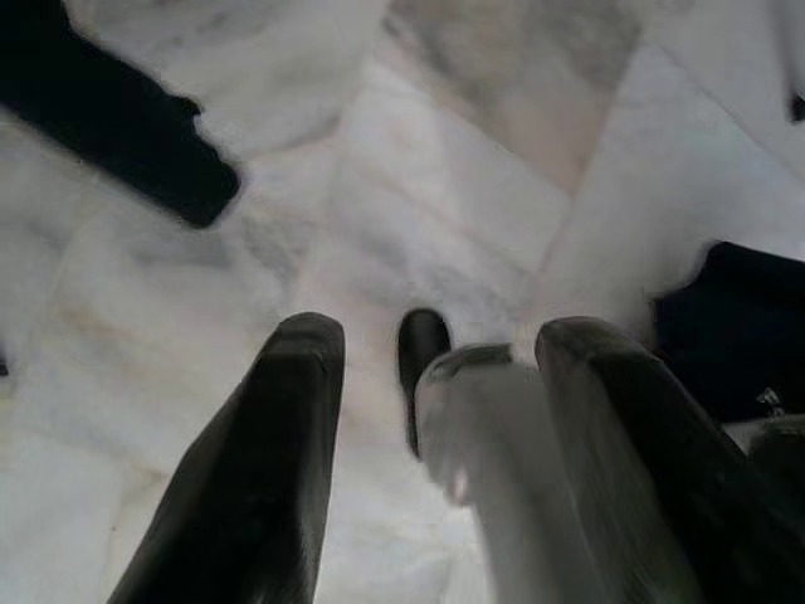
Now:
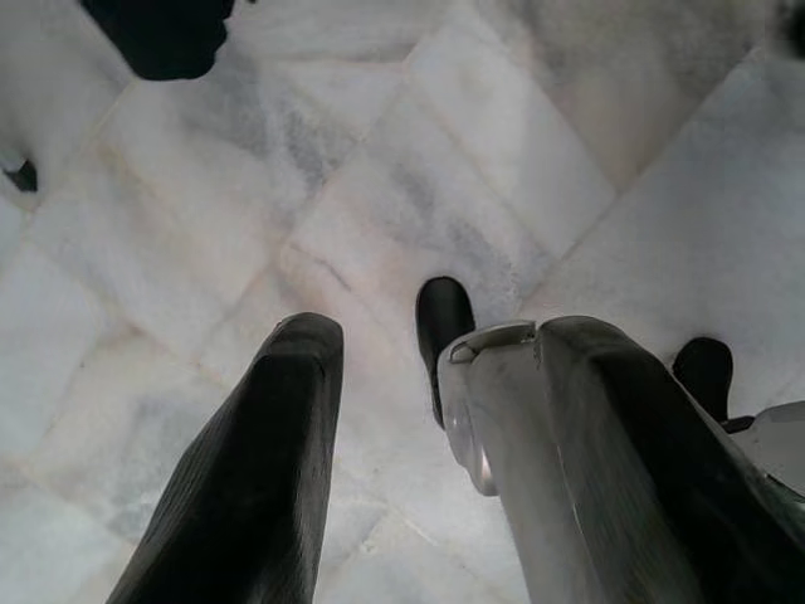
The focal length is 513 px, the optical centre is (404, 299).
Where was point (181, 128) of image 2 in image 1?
[138, 266]
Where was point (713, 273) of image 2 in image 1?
[677, 240]
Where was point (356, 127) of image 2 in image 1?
[309, 211]
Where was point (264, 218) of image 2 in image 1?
[248, 325]
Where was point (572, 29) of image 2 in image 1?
[480, 60]
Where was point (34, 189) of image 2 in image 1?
[5, 373]
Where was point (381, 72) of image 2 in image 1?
[316, 152]
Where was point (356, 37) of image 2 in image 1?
[281, 126]
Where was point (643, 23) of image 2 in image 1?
[541, 35]
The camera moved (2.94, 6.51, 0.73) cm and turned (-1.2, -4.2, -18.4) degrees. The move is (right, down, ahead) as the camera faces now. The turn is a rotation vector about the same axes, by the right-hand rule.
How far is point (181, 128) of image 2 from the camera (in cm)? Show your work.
Match in image 1: (138, 266)
Lens distortion: small
Without the rotation = (138, 266) rotated by (1.2, 4.2, 18.4) degrees = (207, 183)
Parallax in y = 183 - 128 = 55 px
Pixels from centre = 183 - 299 = -116 px
Depth = (focal length × move down - pixels from centre × move ahead) / parallax = (513 × 6.51 - (-116) × 0.73) / 55 = (3339.63 - (-84.68)) / 55 = 3424.31 / 55 = 62.3 cm
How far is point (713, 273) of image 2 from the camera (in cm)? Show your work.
Match in image 1: (677, 240)
Lens distortion: small
Without the rotation = (677, 240) rotated by (1.2, 4.2, 18.4) degrees = (734, 326)
Parallax in y = 326 - 273 = 53 px
Pixels from centre = 326 - 299 = 27 px
Depth = (focal length × move down - pixels from centre × move ahead) / parallax = (513 × 6.51 - 27 × 0.73) / 53 = (3339.63 - 19.71) / 53 = 3319.92 / 53 = 62.6 cm
